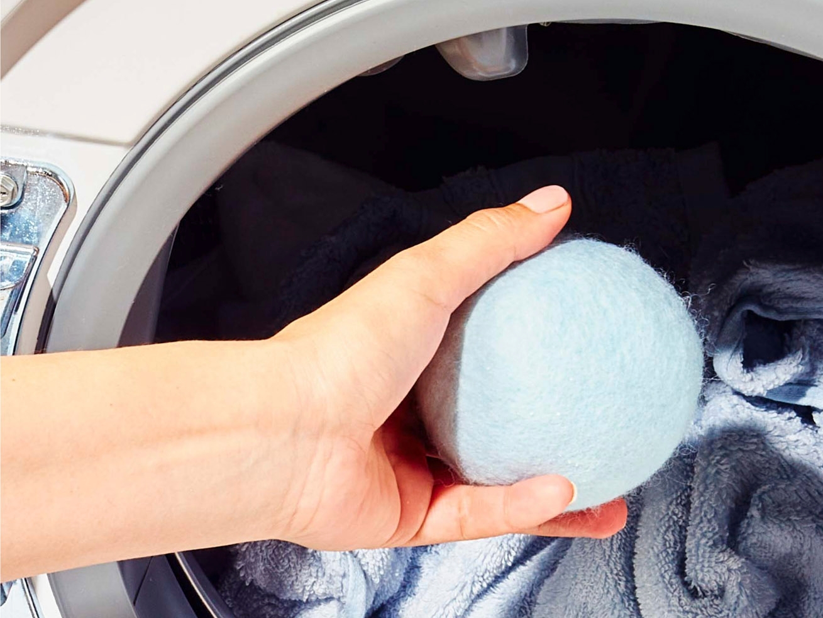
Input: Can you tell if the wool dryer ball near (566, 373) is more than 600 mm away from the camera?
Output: No
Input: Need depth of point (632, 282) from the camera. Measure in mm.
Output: 389 mm
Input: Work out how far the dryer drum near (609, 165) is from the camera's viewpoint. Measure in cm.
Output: 51.8 cm
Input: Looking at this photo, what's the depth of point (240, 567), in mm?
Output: 489 mm
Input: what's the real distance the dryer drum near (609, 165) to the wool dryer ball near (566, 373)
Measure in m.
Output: 0.162 m
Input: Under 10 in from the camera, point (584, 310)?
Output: No
